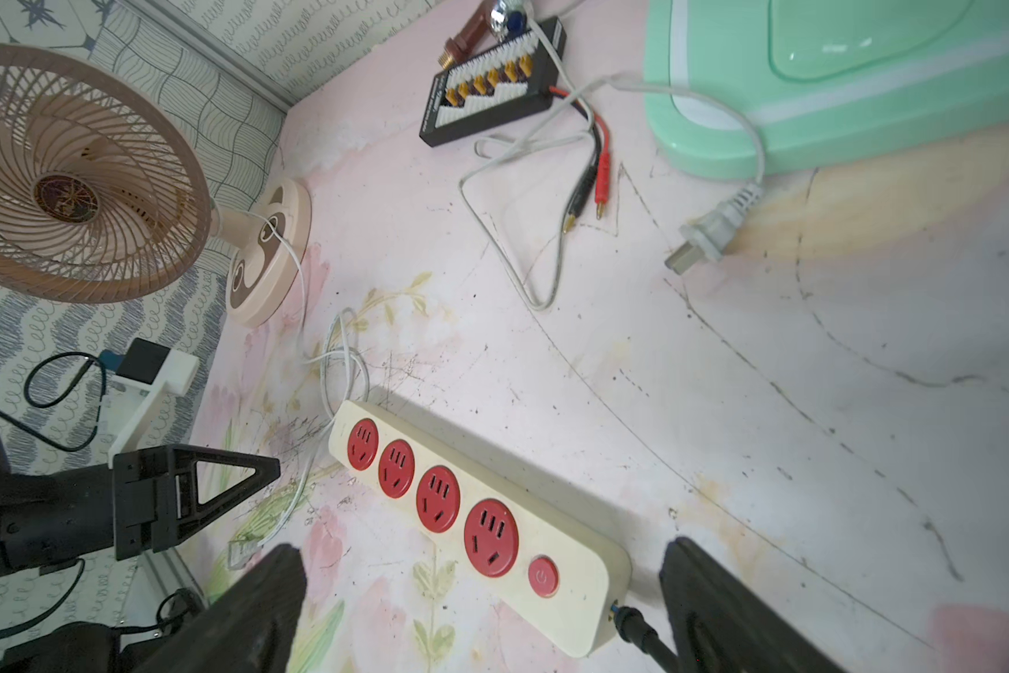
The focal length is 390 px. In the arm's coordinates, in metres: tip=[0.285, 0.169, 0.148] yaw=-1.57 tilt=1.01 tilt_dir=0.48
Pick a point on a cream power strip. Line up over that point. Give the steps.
Cream power strip: pixel (554, 569)
Where the gripper would land: (642, 534)
Error right in the picture ≈ -0.037 m
Error up in the picture ≈ -0.015 m
Picture right, in the arm's axes = (cos(yaw), sin(yaw)) = (cos(-1.57), sin(-1.57)) = (0.001, -1.000)
Picture up, in the arm's axes = (-sin(yaw), cos(yaw)) = (1.000, 0.001)
Move = error right × picture right + error up × picture up = -0.037 × (0.001, -1.000) + (-0.015) × (1.000, 0.001) = (-0.015, 0.037) m
Goal = tip + move = (0.285, 0.169) + (-0.015, 0.037) = (0.270, 0.206) m
Length of the move = √((-0.015)² + 0.037²) = 0.040 m
Already lined up (within 0.02 m)? 0.040 ≥ 0.02, so no
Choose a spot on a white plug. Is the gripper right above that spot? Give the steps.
White plug: pixel (712, 232)
Where the gripper would land: (642, 534)
Error right in the picture ≈ 0.061 m
Error up in the picture ≈ 0.129 m
Picture right, in the arm's axes = (cos(yaw), sin(yaw)) = (cos(-1.57), sin(-1.57)) = (0.001, -1.000)
Picture up, in the arm's axes = (-sin(yaw), cos(yaw)) = (1.000, 0.001)
Move = error right × picture right + error up × picture up = 0.061 × (0.001, -1.000) + 0.129 × (1.000, 0.001) = (0.129, -0.061) m
Goal = tip + move = (0.285, 0.169) + (0.129, -0.061) = (0.414, 0.108) m
Length of the move = √(0.129² + (-0.061)²) = 0.143 m
Lined up (within 0.02 m)? 0.143 ≥ 0.02, so no
